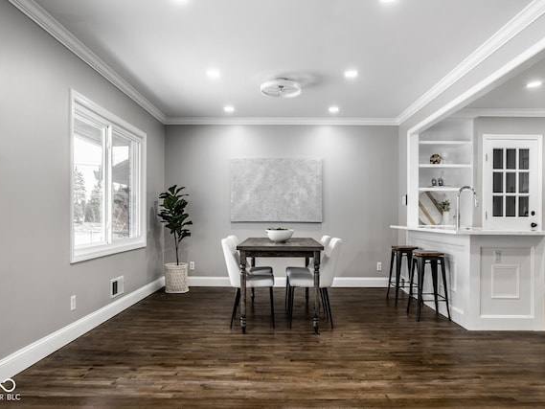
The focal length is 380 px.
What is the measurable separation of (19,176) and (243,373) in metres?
2.08

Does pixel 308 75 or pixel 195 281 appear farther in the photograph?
pixel 195 281

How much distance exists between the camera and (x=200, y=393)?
7.64 ft

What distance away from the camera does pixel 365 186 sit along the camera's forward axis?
5.79 meters

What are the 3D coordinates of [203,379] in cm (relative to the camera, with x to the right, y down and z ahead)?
(-46, 117, 252)

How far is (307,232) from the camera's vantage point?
19.0 ft

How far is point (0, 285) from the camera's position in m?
2.46

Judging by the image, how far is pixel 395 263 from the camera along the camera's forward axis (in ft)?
18.8

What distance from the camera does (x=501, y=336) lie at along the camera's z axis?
3433mm

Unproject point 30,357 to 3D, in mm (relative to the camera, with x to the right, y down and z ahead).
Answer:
(-1745, 1104, 2725)

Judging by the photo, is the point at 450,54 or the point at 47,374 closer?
the point at 47,374

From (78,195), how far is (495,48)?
394 cm

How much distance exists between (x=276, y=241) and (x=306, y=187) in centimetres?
181

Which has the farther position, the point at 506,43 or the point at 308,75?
the point at 308,75

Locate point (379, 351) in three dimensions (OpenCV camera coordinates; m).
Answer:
(0.87, 1.19, 3.05)

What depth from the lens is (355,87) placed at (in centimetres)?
438

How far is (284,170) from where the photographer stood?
5776 mm

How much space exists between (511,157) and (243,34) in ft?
14.3

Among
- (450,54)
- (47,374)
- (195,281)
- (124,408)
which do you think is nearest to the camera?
(124,408)

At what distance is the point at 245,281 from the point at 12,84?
7.91ft

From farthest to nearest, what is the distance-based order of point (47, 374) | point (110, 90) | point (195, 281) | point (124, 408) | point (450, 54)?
point (195, 281) → point (110, 90) → point (450, 54) → point (47, 374) → point (124, 408)

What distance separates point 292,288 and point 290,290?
6 cm

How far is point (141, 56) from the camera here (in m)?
3.55
